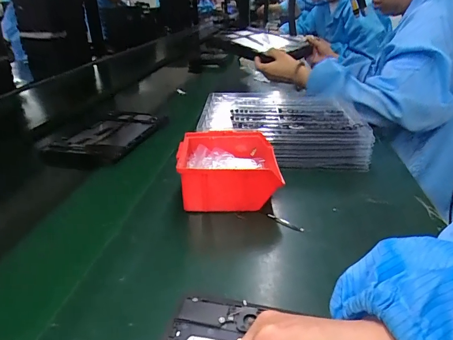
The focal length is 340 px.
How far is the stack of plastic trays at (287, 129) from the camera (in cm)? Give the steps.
Edge pixels: (199, 116), (374, 143)
Real span ≈ 33.5 cm
Span in the image = √((374 - 199)² + (143 - 116)²) = 177 px
Depth = focal length × real span / span in the image = 340 × 33.5 / 177 = 64.4 cm
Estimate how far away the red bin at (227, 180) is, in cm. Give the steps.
Edge pixels: (176, 171), (280, 171)
Real span ≈ 14.9 cm
Span in the image = 280 - 176 = 104 px
Depth = focal length × real span / span in the image = 340 × 14.9 / 104 = 48.7 cm
